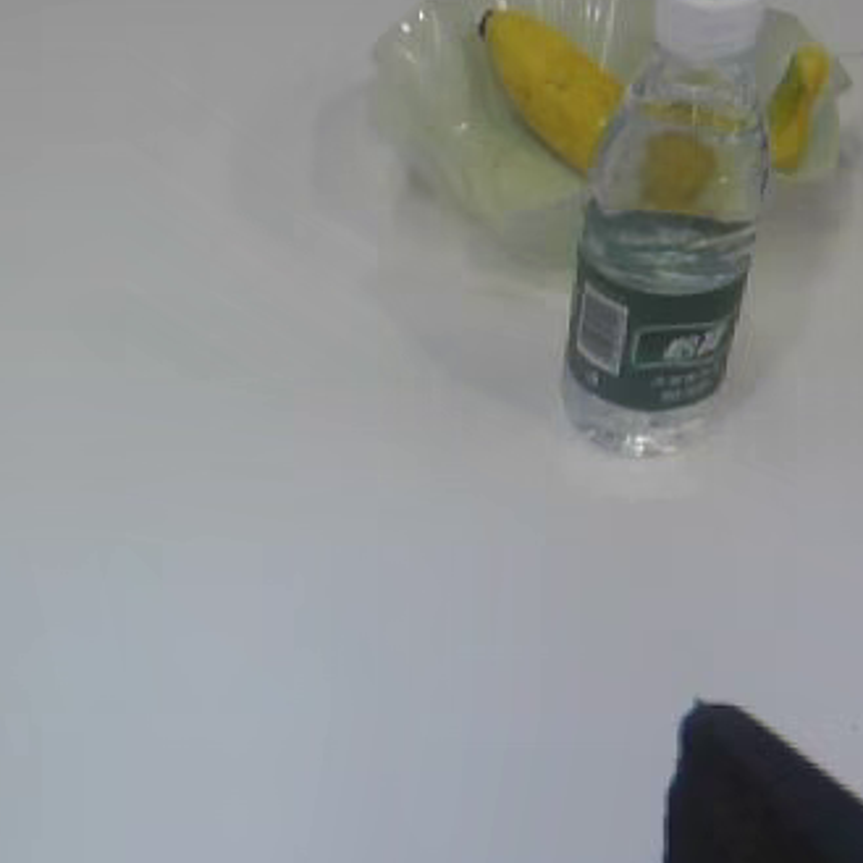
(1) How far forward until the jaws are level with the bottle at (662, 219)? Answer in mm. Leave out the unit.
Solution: 328
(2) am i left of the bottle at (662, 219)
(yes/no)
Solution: Yes
